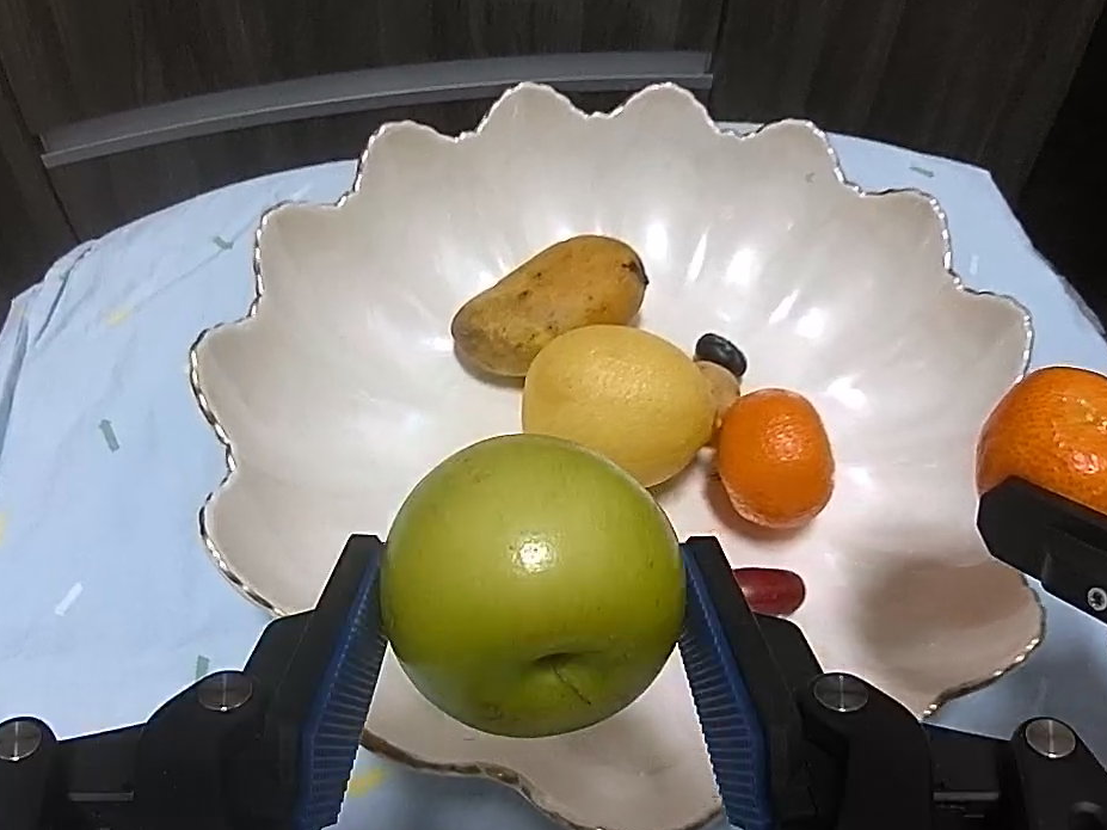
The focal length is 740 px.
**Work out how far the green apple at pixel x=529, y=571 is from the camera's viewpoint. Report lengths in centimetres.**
The depth is 9.3 centimetres.

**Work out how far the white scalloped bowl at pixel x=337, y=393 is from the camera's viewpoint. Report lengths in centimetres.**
The depth is 25.2 centimetres.

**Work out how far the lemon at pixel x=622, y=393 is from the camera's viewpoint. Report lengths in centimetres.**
The depth is 22.0 centimetres.

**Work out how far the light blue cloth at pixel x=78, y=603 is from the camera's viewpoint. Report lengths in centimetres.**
The depth is 21.5 centimetres.

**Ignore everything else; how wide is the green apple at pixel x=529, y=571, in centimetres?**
Maybe 4.4 centimetres.

